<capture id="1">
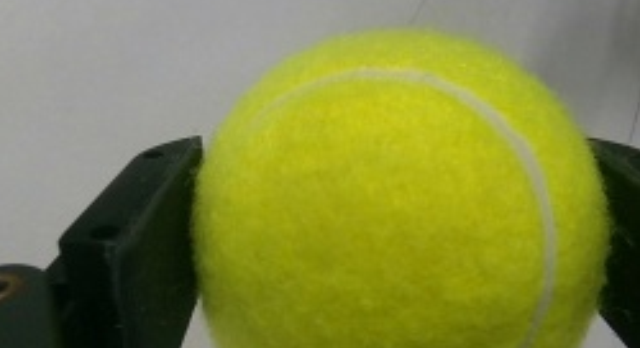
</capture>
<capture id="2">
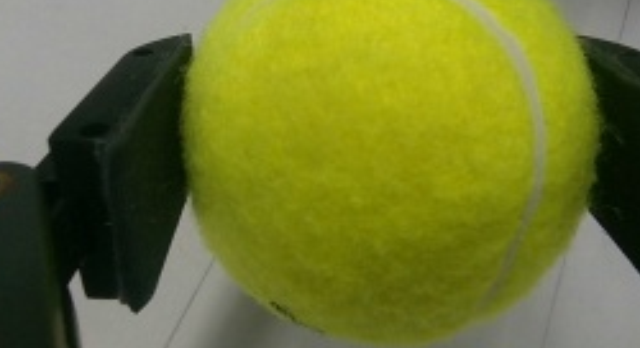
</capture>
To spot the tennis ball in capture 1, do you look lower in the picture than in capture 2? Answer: Yes.
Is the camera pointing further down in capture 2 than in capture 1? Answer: Yes.
